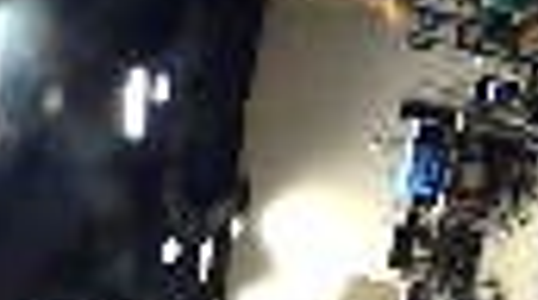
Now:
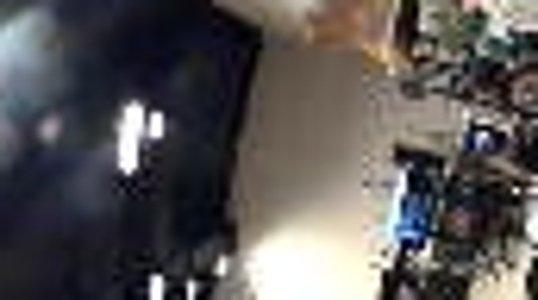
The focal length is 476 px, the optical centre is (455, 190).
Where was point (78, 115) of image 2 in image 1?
[81, 85]
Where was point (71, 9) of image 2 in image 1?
out of view
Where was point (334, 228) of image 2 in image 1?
[343, 184]
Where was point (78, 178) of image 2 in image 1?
[84, 148]
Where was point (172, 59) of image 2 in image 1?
[174, 21]
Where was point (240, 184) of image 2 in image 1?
[249, 141]
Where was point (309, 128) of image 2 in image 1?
[318, 84]
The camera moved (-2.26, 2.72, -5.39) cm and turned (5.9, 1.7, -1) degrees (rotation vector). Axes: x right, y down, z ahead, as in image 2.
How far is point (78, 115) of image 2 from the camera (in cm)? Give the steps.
Match in image 1: (81, 85)
Lens distortion: too large to triangulate
Depth by eye ≈ 319.4 cm
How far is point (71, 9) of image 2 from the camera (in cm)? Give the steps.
Match in image 1: out of view, so can't triangulate
Depth by eye ≈ 283.7 cm
